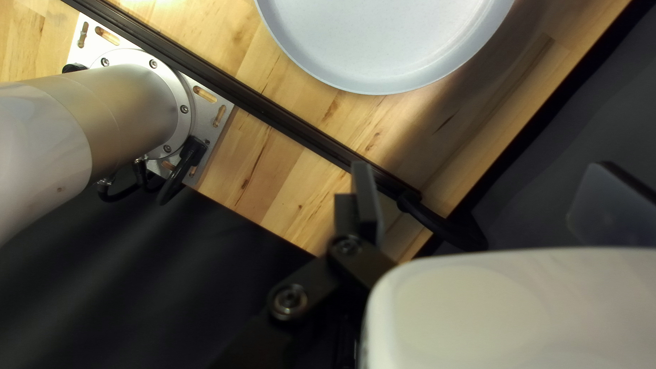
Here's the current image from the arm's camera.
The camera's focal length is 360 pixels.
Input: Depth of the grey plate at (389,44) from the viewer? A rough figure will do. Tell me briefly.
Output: Approximately 0.37 m.
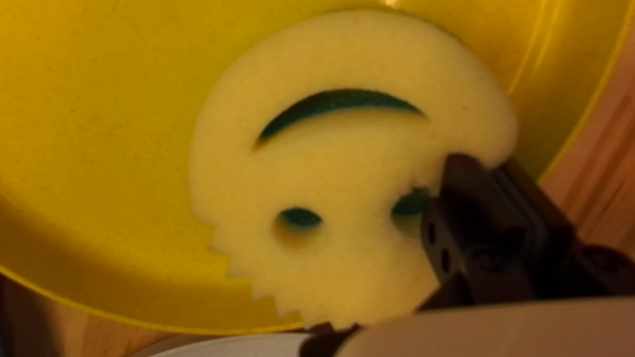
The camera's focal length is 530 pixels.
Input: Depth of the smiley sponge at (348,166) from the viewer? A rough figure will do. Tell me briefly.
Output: Approximately 0.16 m.
